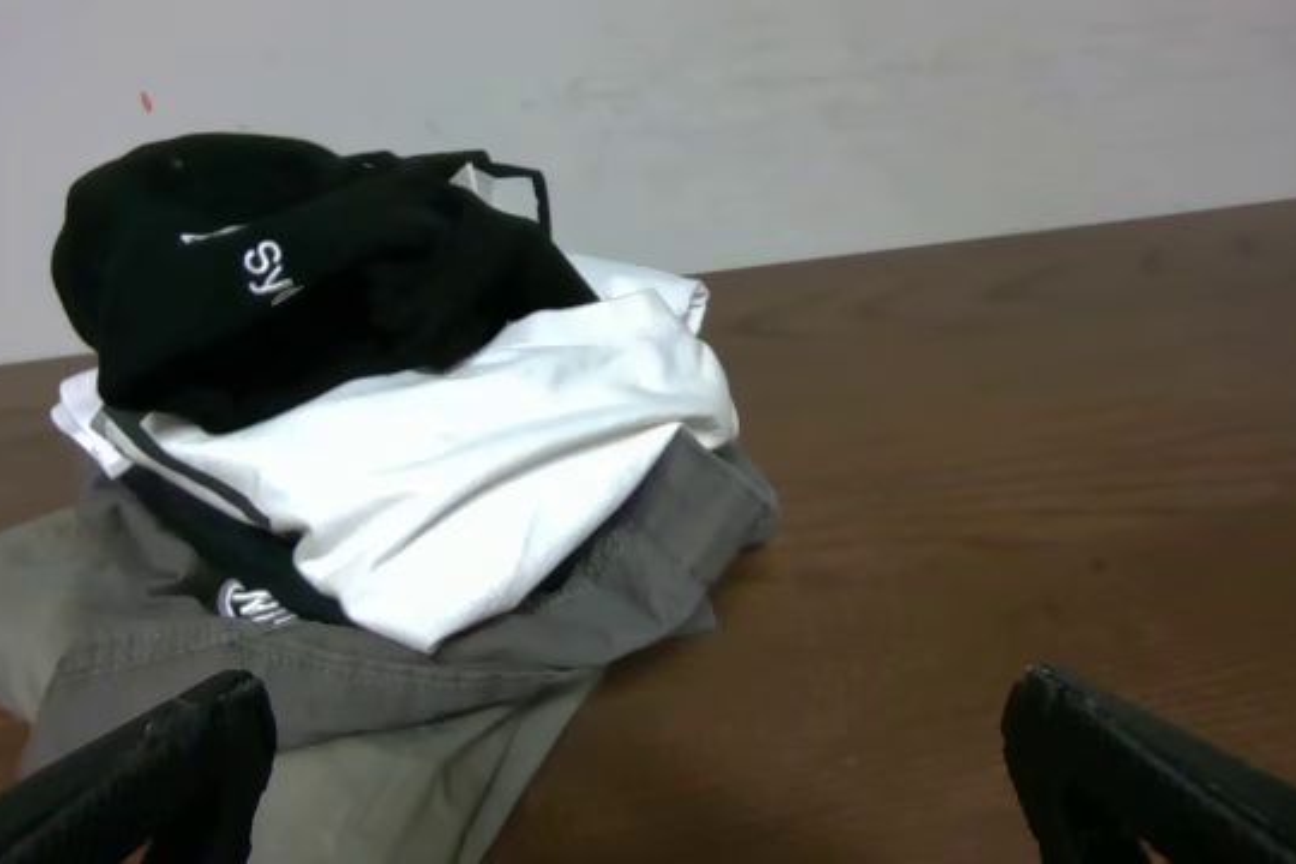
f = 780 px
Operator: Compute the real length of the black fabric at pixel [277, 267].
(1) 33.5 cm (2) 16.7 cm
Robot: (2)
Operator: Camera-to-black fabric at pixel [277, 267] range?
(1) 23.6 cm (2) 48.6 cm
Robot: (1)
